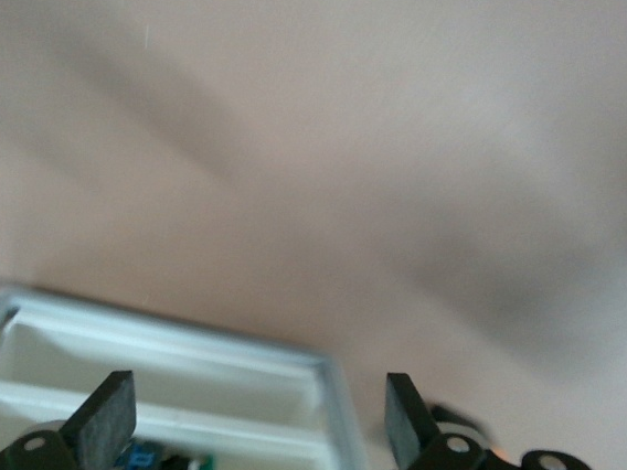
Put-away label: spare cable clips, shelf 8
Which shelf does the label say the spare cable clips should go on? Shelf 8
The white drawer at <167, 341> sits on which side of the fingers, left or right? left
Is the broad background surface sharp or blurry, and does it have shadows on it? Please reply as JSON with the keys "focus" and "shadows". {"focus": "blurry", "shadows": true}
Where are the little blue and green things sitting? They are inside the white, grey-edged container at the lower left.
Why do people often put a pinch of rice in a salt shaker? The rice soaks up moisture so the salt doesn't clump.
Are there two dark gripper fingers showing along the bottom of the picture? Yes, two dark gripper fingers can be seen there.
